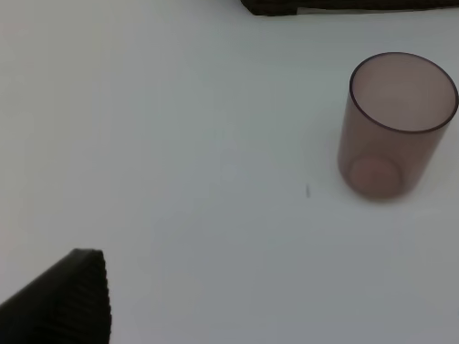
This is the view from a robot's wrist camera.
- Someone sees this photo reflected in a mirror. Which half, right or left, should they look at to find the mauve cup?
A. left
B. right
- A
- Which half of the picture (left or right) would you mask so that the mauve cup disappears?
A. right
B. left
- A
